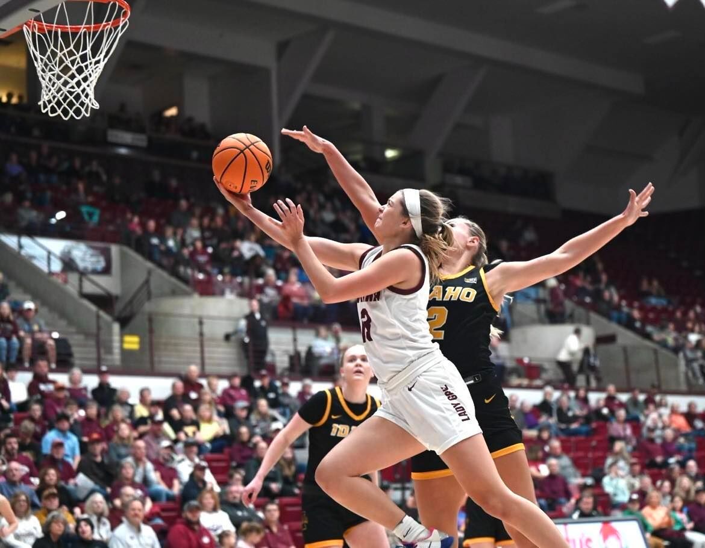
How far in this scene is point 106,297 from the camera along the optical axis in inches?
821

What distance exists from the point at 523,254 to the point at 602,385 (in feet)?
21.6

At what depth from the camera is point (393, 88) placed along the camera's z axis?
3300 cm

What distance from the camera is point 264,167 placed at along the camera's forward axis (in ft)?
20.0

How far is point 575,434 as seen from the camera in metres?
20.2

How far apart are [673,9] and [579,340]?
381 inches

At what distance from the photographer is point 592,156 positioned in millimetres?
37719

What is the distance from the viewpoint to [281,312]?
2095cm

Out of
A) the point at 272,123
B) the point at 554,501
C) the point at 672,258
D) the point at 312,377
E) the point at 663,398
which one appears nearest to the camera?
the point at 554,501

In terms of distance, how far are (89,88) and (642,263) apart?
94.3 feet

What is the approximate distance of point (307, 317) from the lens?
21.3 meters

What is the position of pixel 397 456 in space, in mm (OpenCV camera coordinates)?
(235, 943, 5523)

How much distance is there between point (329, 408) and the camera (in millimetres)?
7426

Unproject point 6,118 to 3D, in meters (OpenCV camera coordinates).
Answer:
(-7.88, -3.55, 24.31)

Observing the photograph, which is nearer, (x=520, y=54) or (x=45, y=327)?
(x=45, y=327)

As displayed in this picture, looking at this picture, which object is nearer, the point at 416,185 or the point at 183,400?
the point at 183,400

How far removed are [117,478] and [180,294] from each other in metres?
8.64

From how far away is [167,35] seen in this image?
87.7 feet

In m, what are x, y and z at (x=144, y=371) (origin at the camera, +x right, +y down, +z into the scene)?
(-3.39, 1.59, 17.39)

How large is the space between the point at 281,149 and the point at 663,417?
13.8 m

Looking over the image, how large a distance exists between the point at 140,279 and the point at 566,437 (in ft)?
28.6

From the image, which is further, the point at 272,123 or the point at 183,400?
the point at 272,123

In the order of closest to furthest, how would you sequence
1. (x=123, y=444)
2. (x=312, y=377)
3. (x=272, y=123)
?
(x=123, y=444)
(x=312, y=377)
(x=272, y=123)
